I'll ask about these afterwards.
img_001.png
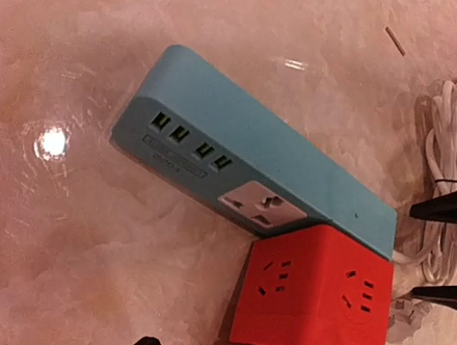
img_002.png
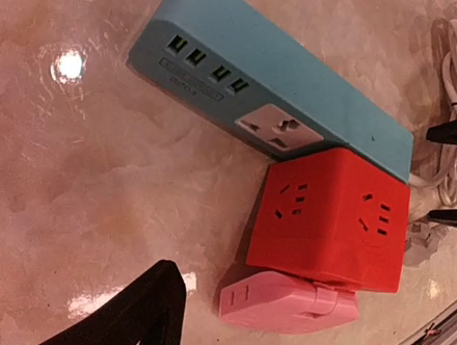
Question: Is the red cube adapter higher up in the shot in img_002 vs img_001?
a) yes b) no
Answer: a

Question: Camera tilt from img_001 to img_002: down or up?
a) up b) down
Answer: b

